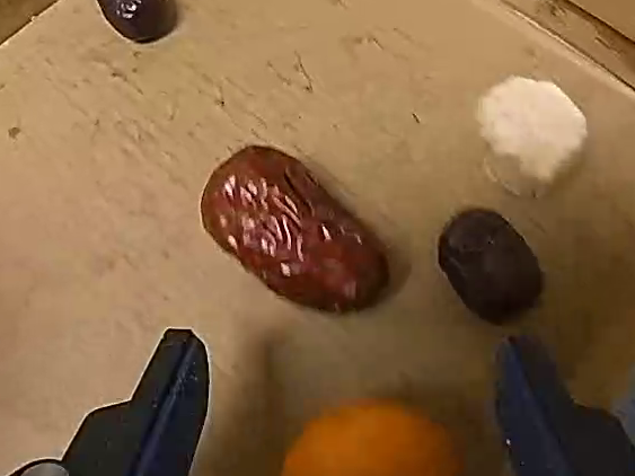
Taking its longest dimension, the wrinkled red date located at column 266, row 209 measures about 4.4 cm.
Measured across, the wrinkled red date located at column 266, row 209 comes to 2.4 cm.
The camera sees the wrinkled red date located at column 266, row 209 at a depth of 14.6 cm.
